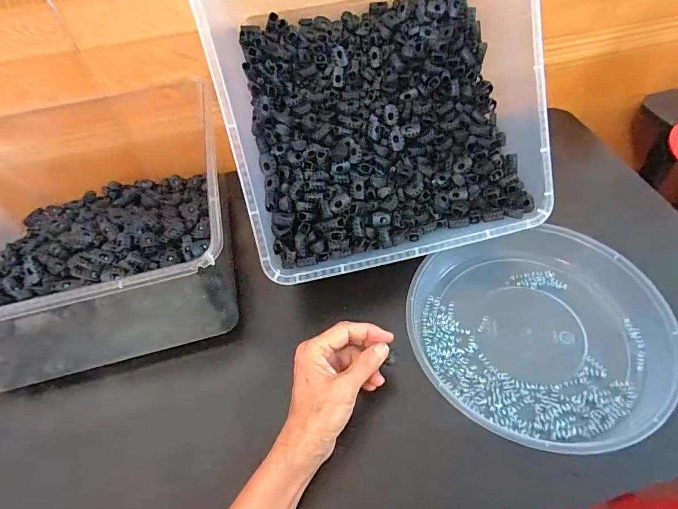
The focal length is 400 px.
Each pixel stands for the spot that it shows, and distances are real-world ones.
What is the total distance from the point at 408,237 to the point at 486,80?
19.1 cm

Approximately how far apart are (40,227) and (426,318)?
0.476 metres

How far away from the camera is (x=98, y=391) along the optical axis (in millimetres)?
425

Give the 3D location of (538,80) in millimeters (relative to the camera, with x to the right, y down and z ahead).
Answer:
(188, -164, 371)

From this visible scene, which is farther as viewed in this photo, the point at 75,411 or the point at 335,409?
the point at 75,411

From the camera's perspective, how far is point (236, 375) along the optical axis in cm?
48.7

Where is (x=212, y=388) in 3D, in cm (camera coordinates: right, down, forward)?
(-14.4, 15.4, 47.5)

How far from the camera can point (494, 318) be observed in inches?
16.12

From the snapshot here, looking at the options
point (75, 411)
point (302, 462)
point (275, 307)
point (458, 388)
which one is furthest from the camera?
point (275, 307)

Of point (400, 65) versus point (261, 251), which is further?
point (400, 65)

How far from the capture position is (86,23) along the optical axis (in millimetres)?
443

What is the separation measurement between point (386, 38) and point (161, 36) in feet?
0.844

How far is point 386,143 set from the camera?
452 millimetres

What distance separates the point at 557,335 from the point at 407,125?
10.72 inches

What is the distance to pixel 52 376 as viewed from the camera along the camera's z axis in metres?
0.403

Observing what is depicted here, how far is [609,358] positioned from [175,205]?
1.609ft

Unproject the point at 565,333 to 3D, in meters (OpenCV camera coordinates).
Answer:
(0.227, 0.078, 0.392)

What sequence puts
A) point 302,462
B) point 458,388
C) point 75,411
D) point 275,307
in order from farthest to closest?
point 275,307 → point 75,411 → point 458,388 → point 302,462

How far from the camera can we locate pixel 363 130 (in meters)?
0.448

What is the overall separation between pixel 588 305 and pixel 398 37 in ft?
1.157

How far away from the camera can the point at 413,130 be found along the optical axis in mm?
451

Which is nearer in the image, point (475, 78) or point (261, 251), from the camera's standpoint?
point (261, 251)

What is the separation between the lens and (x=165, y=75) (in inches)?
19.68
